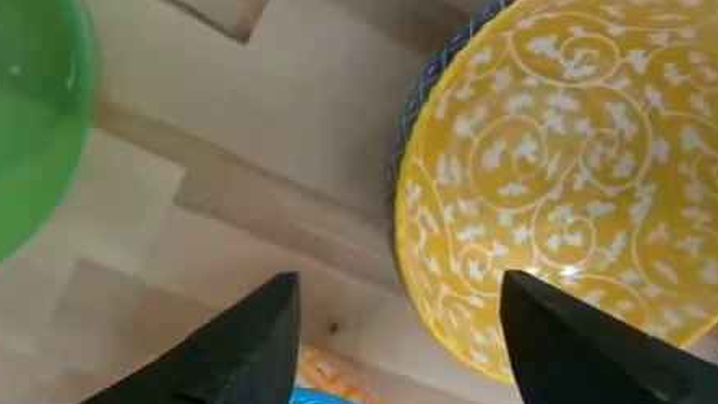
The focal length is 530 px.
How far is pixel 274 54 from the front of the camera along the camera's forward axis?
16.5 centimetres

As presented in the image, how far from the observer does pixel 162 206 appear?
17.5 cm

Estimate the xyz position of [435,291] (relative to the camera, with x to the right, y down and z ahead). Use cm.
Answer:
(2.3, 2.7, 15.6)

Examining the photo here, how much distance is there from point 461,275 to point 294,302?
9.8 cm

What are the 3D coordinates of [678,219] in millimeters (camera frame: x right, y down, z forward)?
(104, 6, 170)

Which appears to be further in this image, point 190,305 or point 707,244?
point 190,305

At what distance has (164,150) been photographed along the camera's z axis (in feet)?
0.56

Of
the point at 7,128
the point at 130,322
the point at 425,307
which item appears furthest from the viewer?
the point at 130,322

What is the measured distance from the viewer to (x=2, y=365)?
0.19 metres

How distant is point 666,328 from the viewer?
16.0 centimetres

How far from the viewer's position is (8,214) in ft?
0.47

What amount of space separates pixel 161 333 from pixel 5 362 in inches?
2.16

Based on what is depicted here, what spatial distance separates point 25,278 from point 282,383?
134 millimetres

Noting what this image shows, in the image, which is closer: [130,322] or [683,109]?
[683,109]

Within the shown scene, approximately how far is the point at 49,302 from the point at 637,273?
0.659 feet

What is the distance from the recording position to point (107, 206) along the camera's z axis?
6.80 inches

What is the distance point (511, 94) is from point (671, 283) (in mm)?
79

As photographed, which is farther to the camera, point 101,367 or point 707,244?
point 101,367

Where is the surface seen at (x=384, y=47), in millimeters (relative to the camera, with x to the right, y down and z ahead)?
(8, -49, 169)

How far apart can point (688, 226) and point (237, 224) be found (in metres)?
0.15

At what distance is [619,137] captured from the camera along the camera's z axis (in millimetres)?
182

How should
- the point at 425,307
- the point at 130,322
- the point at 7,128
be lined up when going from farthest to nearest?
the point at 130,322, the point at 7,128, the point at 425,307

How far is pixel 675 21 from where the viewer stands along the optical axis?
0.454 ft
